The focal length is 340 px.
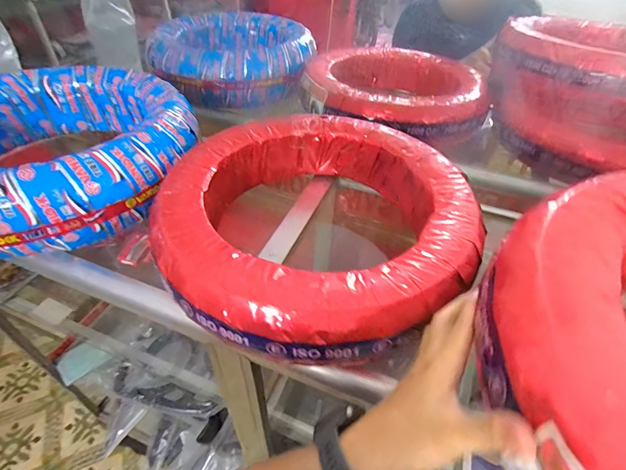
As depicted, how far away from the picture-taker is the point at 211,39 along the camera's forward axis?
38.23 inches

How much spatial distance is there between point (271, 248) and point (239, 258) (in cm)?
14.3

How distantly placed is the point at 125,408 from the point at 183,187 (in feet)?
4.006

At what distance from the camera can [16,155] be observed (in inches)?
27.13

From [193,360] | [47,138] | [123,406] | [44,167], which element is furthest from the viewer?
[123,406]

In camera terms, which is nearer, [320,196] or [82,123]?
[320,196]

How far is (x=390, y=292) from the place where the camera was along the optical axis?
33.1 centimetres

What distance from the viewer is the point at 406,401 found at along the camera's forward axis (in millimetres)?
252

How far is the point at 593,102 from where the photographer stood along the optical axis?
49.2 centimetres

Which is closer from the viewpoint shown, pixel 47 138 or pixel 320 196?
pixel 320 196

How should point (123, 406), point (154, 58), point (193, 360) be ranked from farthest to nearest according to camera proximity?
point (123, 406) → point (193, 360) → point (154, 58)

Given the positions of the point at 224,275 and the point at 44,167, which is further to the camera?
the point at 44,167

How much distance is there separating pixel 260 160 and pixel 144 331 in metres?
0.828

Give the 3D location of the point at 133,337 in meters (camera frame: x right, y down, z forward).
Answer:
(-0.576, 0.328, 1.103)

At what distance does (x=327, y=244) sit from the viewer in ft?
2.524

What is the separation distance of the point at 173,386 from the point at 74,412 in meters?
0.775

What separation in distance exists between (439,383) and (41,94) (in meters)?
0.764

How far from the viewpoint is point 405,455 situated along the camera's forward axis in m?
0.235

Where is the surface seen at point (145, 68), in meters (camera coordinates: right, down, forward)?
(-0.459, -0.456, 0.942)

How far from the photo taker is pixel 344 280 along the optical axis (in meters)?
0.340

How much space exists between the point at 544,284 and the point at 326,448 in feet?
0.642

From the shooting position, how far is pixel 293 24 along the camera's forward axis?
923 millimetres

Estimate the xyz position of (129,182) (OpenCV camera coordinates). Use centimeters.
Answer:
(-24.4, -6.9, 45.6)
